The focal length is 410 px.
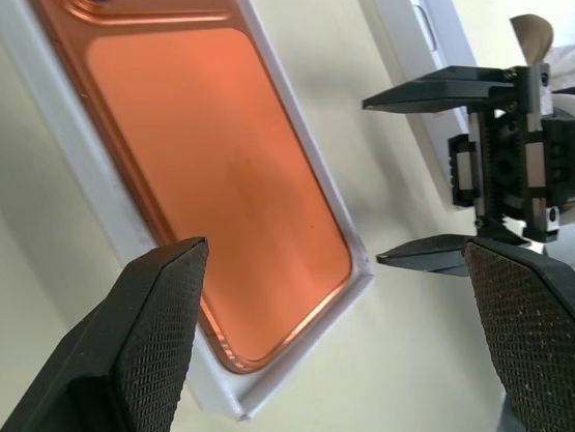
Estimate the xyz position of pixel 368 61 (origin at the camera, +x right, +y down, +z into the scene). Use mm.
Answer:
(59, -113, 296)

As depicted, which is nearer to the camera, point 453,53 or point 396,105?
point 396,105

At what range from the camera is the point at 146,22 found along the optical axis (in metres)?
0.13

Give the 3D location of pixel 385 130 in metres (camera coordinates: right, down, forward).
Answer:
(0.070, -0.062, 0.290)

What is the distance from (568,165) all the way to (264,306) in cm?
14.5

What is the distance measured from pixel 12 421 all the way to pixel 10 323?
72mm

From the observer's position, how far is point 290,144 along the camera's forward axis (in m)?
0.17

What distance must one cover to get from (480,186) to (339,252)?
0.278 feet

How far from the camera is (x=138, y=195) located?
0.12 metres

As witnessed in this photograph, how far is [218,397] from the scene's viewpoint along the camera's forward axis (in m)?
0.13

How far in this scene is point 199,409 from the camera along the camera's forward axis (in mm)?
146

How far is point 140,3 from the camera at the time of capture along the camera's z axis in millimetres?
130

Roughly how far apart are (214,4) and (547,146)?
15.1cm

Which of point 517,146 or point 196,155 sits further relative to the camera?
point 517,146

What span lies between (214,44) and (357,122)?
5.27 inches

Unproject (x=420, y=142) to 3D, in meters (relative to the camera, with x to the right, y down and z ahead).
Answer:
(0.107, -0.059, 0.326)

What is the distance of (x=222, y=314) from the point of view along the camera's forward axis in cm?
12.8

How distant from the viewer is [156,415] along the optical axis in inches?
2.75

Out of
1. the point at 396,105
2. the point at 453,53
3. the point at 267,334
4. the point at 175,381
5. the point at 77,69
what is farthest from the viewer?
the point at 453,53

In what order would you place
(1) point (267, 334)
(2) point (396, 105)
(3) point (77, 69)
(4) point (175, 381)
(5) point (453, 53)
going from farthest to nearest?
1. (5) point (453, 53)
2. (2) point (396, 105)
3. (1) point (267, 334)
4. (3) point (77, 69)
5. (4) point (175, 381)

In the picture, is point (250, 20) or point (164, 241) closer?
point (164, 241)

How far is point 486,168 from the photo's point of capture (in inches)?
7.95

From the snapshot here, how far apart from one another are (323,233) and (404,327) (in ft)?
0.36
